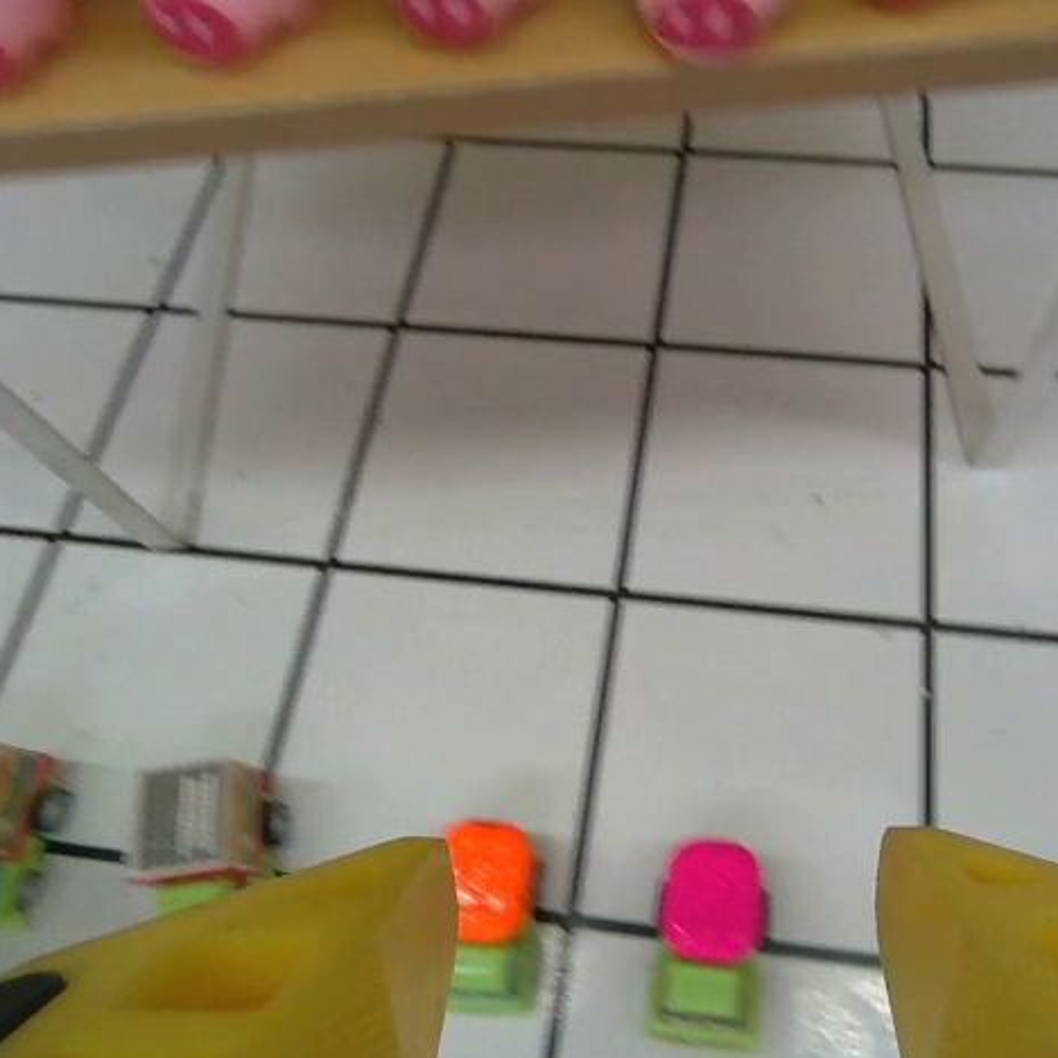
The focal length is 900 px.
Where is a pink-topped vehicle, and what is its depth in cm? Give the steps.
Pixel: (713, 916)
Edges: (664, 940), (759, 947)
Apparent size = √((759 - 664)² + (947 - 940)²) = 95 px
Physical size ≈ 2.3 cm
Distance from the camera = focal length × physical size / apparent size = 900 × 2.3 / 95 = 21.8 cm
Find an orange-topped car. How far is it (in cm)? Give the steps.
Pixel: (496, 871)
Edges: (490, 821), (495, 1010)
Apparent size = √((495 - 490)² + (1010 - 821)²) = 189 px
Physical size ≈ 4.9 cm
Distance from the camera = focal length × physical size / apparent size = 900 × 4.9 / 189 = 23.3 cm
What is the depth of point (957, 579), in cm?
29.0
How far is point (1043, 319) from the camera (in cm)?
33.1
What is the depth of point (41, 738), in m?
0.282
